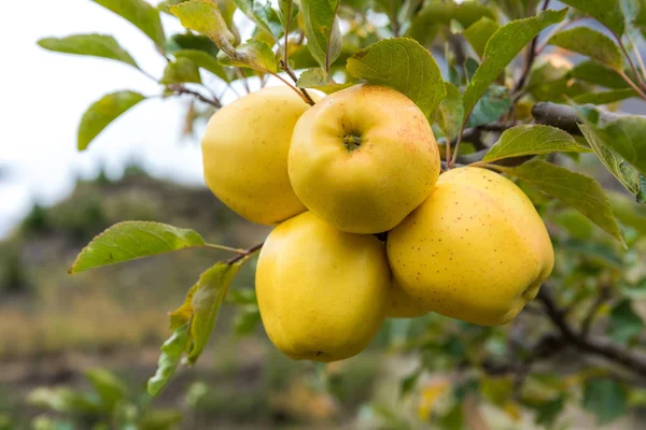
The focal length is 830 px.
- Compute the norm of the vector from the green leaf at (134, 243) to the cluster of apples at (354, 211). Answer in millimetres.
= 133
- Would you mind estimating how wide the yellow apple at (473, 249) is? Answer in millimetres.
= 76
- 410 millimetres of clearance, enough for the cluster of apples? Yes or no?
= yes
